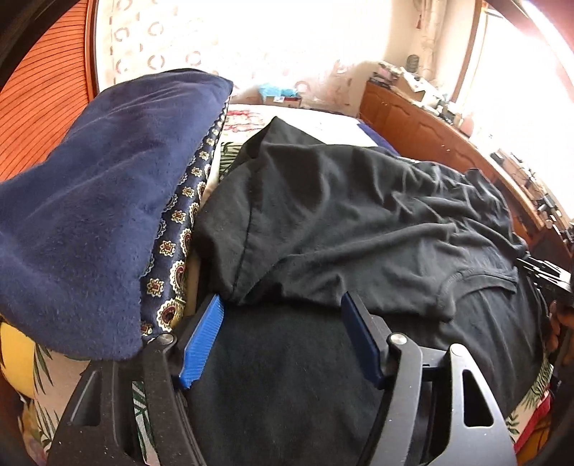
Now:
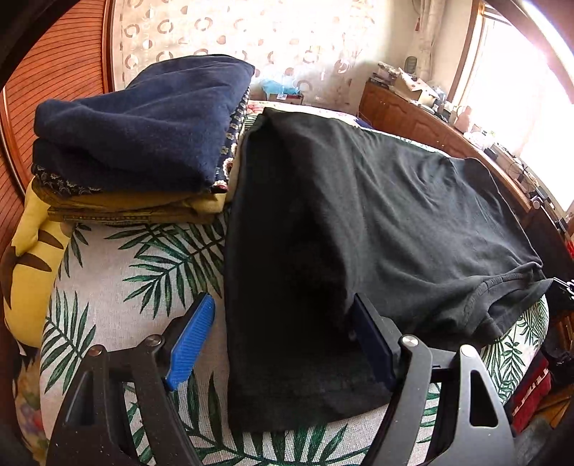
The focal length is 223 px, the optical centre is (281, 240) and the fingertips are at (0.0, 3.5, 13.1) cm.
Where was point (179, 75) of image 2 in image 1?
[109, 121]
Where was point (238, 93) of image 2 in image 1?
[184, 151]
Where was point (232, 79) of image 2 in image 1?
[175, 126]
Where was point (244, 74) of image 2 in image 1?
[206, 103]
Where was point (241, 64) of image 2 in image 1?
[210, 83]
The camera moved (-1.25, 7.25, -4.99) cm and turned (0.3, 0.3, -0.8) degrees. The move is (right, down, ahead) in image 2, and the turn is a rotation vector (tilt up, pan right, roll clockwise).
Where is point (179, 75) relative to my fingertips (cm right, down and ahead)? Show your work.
Match in image 1: (109, 121)
Lens distortion: too large to triangulate
Depth ~ 13.9 cm
Right of the camera ~ -9.0 cm
Down from the camera ~ -14.6 cm
Offset = (right, down, depth) - fingertips = (-9.0, -14.6, 13.9) - (0.0, 3.5, 13.1) = (-9.0, -18.1, 0.8) cm
If I closed now, would that point be between the fingertips? no
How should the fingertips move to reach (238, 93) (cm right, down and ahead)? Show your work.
Match in image 1: (184, 151)
Lens distortion: too large to triangulate
Depth ~ 14.8 cm
Right of the camera ~ -3.5 cm
Down from the camera ~ -11.9 cm
Offset = (right, down, depth) - fingertips = (-3.5, -11.9, 14.8) - (0.0, 3.5, 13.1) = (-3.5, -15.4, 1.7) cm
If I closed now, would that point be between the fingertips? no
